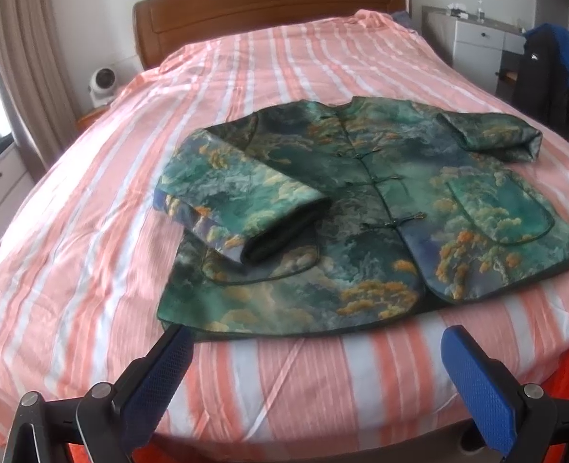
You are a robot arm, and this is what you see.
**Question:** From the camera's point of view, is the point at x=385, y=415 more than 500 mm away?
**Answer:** nope

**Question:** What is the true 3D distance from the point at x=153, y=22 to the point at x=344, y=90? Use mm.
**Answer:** I'd say 1575 mm.

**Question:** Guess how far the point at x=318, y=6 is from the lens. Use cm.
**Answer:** The camera is 148.3 cm from the point at x=318, y=6.

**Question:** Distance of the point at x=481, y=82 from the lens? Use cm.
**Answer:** About 152.4 cm.

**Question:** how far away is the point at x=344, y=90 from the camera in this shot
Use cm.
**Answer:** Somewhere near 82.1 cm.

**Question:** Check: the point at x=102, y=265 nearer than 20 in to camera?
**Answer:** yep

